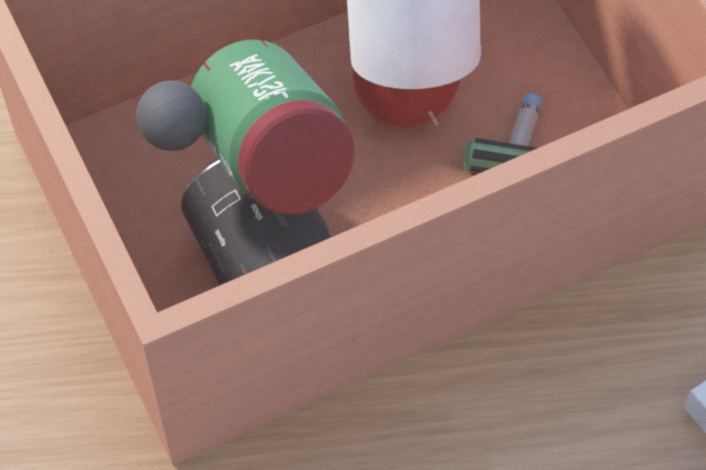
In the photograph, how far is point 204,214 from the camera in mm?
1091

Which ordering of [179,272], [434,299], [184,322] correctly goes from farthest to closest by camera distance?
[179,272], [434,299], [184,322]

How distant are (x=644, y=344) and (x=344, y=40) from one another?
0.29 meters

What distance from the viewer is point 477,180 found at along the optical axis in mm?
979

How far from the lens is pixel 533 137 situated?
1186 mm

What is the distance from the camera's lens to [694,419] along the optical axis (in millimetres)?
1095

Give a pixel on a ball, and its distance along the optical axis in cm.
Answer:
(171, 115), 101.6 cm

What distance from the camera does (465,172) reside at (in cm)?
117.4

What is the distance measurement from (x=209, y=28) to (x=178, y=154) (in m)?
0.08

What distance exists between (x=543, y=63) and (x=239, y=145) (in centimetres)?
28.8

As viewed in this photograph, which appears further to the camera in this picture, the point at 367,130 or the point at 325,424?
the point at 367,130

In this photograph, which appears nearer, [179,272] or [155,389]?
[155,389]

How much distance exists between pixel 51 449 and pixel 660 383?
368 mm

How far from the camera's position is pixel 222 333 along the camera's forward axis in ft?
3.16

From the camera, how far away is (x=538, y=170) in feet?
3.22

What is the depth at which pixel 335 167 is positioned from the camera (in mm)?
1018

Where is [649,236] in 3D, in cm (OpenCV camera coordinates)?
(18.3, 0.1, 113.1)

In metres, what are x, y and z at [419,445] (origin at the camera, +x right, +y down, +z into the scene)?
(0.040, 0.125, 1.088)
